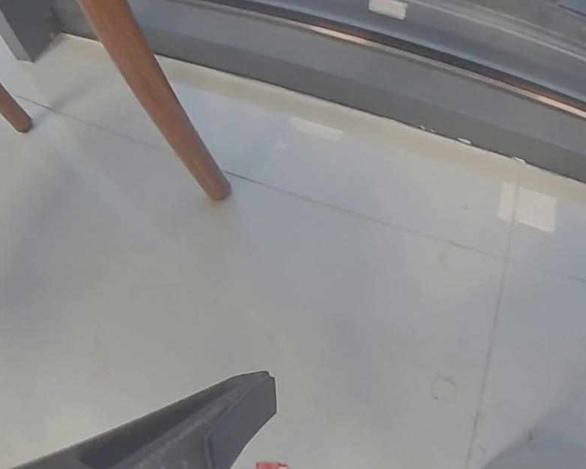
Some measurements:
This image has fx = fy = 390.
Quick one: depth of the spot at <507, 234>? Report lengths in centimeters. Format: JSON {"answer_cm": 39.0}
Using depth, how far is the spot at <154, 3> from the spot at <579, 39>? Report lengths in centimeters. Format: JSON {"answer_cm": 59.6}
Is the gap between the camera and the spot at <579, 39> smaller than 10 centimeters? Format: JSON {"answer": false}
